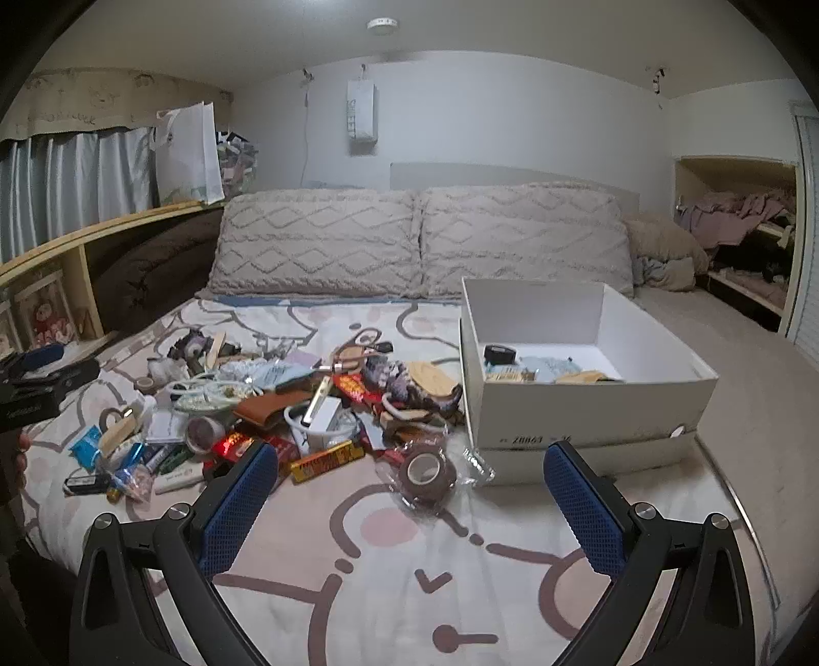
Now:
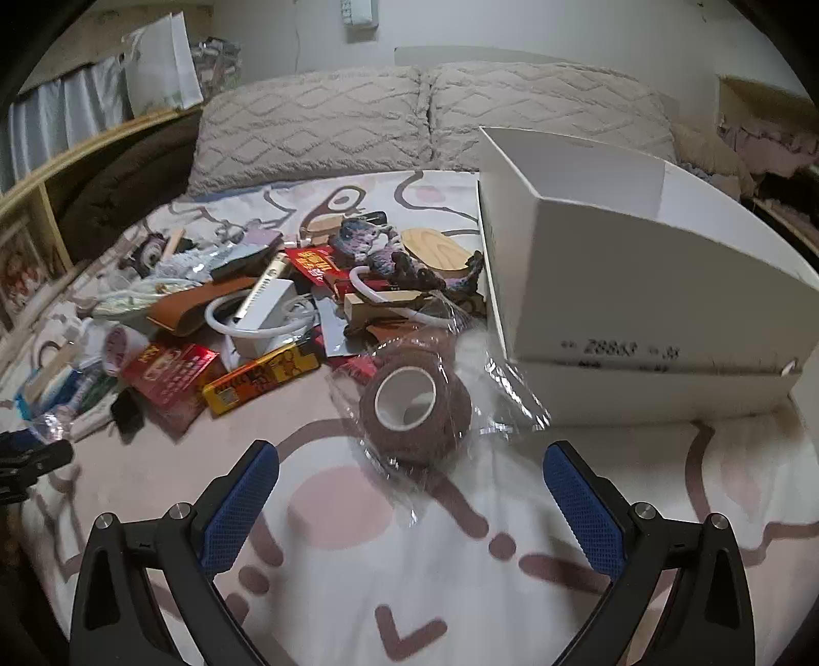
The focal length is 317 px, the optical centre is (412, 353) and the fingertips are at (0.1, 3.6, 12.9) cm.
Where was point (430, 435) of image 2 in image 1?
[437, 486]
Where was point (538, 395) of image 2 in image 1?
[490, 466]
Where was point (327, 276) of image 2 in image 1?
[364, 398]
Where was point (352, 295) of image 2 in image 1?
[386, 413]
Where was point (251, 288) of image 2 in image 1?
[309, 401]
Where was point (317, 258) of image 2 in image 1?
[353, 383]
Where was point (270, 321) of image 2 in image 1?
[331, 426]
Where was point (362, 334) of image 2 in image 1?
[392, 437]
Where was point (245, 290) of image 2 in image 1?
[305, 402]
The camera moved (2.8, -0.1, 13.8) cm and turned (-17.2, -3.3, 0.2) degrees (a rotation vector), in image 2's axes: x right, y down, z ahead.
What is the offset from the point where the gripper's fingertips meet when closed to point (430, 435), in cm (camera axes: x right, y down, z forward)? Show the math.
In image 1: (437, 486)
Lens distortion: too large to triangulate
Estimated depth ~ 12.0 cm
Right of the camera = (x - centre x) * depth / focal length = (430 - 412) * 12.0 / 317 = 0.7 cm
Down from the camera = (y - centre y) * depth / focal length = (435 - 353) * 12.0 / 317 = 3.1 cm
From the fingertips = (right, down, depth) - fingertips = (0.7, 3.1, 12.0) - (0.1, 3.6, 12.9) = (0.6, -0.5, -0.9) cm
Would closing now pinch that exact spot? yes
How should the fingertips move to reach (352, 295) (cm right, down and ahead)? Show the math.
In image 1: (386, 413)
Lens distortion: small
With the camera's turn undone = (386, 413) rotated by (17.2, 3.3, -0.2) degrees = (405, 317)
Parallax in x = 405 - 352 = 53 px
Pixels from centre = 405 - 412 = -7 px
Depth = (focal length * move right - pixels from centre * move ahead) / parallax = (317 * 2.8 - (-7) * 13.8) / 53 = (887.6 - (-96.6)) / 53 = 984.2 / 53 = 18.6 cm
Right of the camera = (x - centre x) * depth / focal length = (352 - 412) * 18.6 / 317 = -3.5 cm
Down from the camera = (y - centre y) * depth / focal length = (295 - 353) * 18.6 / 317 = -3.4 cm
From the fingertips = (right, down, depth) - fingertips = (-3.5, -3.4, 18.6) - (0.1, 3.6, 12.9) = (-3.6, -7.0, 5.7) cm
Would closing now pinch that exact spot? no
